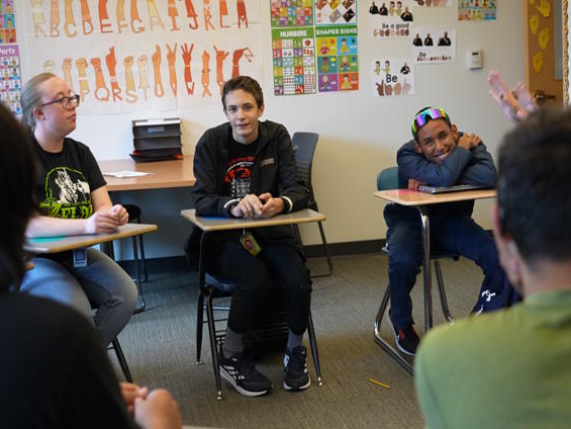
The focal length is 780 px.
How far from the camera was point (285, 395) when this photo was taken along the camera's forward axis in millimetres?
3176

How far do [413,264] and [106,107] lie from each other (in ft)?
8.90

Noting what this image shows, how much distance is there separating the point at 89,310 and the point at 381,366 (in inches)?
51.5

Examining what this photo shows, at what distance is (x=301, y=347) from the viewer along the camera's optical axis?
128 inches

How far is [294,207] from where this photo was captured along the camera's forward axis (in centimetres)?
322

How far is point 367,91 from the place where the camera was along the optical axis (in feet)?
18.2

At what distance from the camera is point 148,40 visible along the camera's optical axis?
17.1 feet

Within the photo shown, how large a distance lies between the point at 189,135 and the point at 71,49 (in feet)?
3.11

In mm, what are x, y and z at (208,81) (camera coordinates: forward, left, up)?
(5309, 520, 900)

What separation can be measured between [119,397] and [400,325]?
8.45 feet

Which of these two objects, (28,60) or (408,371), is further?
(28,60)

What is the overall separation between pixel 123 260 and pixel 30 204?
171 inches

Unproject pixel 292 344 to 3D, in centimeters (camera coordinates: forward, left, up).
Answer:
(326, -3, -54)

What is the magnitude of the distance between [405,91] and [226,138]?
8.18ft

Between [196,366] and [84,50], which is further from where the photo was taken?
[84,50]

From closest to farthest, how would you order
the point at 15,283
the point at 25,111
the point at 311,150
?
the point at 15,283
the point at 25,111
the point at 311,150

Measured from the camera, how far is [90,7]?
5136mm

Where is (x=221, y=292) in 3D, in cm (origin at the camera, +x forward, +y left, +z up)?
(320, 26, -32)

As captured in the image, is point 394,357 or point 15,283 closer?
point 15,283

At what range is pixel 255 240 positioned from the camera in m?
3.26

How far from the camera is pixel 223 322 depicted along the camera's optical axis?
4.17 m

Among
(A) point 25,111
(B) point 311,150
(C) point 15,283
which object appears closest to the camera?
(C) point 15,283

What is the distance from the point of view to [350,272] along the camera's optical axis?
203 inches
